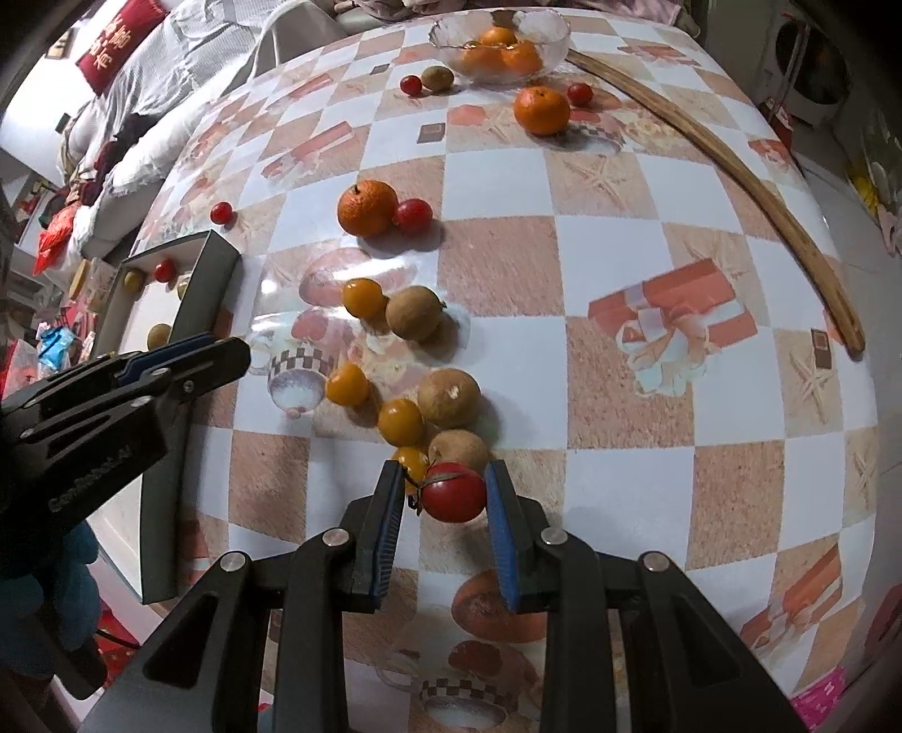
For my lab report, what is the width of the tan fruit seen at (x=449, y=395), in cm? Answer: approximately 2.6 cm
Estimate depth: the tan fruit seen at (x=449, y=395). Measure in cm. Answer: approximately 14.0 cm
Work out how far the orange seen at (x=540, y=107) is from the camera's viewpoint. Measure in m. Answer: approximately 0.162 m
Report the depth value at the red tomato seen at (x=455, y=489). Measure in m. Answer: approximately 0.109 m
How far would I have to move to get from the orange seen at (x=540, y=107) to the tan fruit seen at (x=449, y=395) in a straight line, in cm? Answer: approximately 19.1 cm
